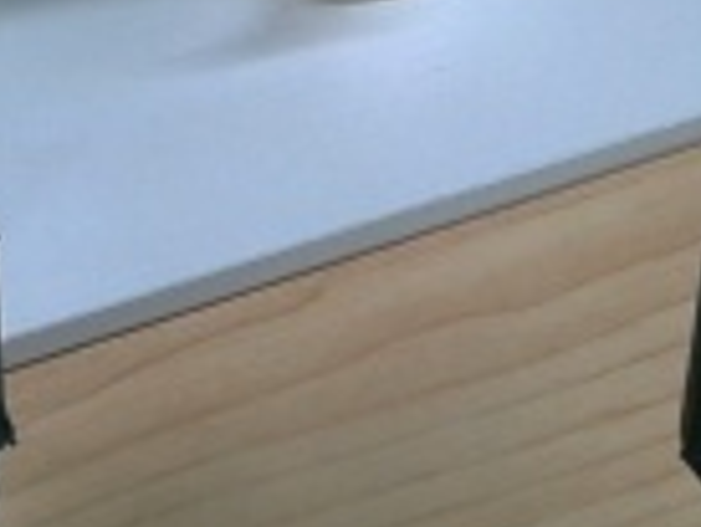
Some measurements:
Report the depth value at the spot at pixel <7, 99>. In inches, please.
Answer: 9in
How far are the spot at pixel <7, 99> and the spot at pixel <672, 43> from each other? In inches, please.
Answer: 6in
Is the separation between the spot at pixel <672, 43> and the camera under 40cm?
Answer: Yes
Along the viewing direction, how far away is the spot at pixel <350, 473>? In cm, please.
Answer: 20cm
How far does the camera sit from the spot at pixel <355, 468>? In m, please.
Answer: 0.21m
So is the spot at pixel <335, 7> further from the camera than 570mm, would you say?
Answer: No
